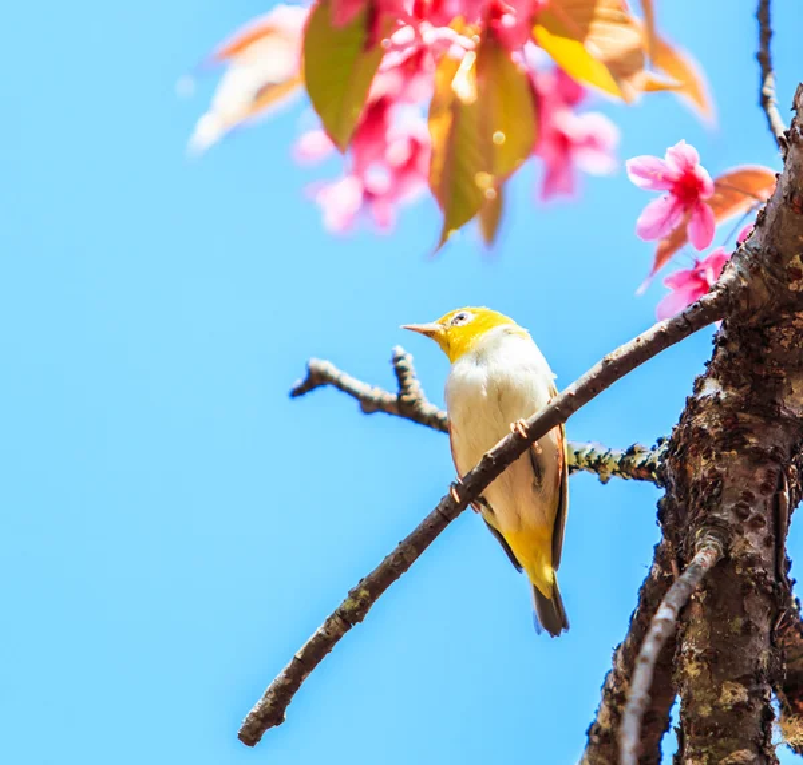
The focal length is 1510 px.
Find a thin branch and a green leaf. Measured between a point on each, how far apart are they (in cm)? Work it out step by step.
Thin branch: pixel (467, 496), depth ≈ 54.6 cm
Green leaf: pixel (478, 133), depth ≈ 45.3 cm
Offset across the image ≈ 11.6 cm
Depth offset = 54.6 − 45.3 = 9.3 cm
Total distance = √(offset across the image² + depth offset²) = √(11.6² + 9.3²) = 14.9 cm
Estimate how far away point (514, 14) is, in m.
0.450
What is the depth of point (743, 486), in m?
0.557
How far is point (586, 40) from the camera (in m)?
0.441
